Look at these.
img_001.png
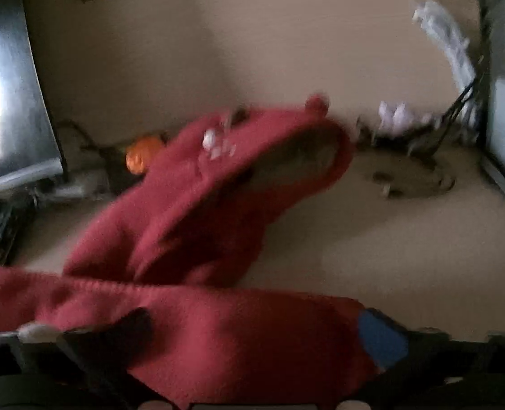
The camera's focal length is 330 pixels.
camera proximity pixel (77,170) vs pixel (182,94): Pixel (182,94).
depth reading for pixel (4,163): 363 mm.
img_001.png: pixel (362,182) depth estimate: 344 mm.
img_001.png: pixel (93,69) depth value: 403 mm.
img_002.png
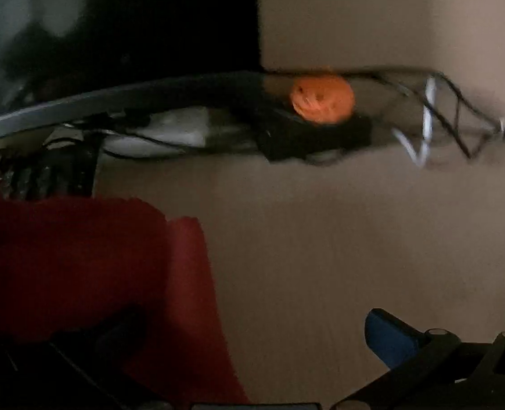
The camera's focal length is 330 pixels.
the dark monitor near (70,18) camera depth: 169 mm.
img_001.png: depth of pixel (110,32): 372 mm.
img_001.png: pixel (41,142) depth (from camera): 351 mm.
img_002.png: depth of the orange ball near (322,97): 282 mm.
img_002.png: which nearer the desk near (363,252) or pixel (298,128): The desk near (363,252).
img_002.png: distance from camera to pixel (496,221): 225 mm.
